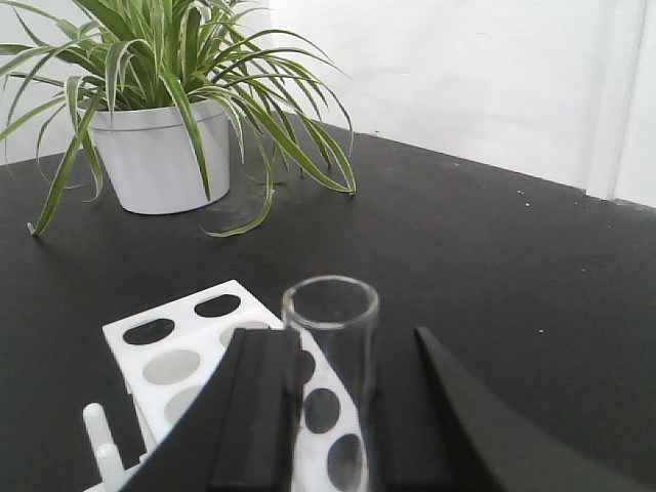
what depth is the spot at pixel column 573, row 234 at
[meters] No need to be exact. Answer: 0.50 m.
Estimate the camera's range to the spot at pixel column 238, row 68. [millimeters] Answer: 593 mm.
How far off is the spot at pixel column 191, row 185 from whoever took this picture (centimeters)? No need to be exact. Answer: 61 cm.
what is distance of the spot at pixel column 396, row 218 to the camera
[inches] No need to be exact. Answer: 22 in.
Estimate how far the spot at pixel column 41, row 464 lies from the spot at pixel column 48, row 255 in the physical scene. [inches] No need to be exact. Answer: 12 in.
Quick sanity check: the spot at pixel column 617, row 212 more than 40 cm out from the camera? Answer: Yes.
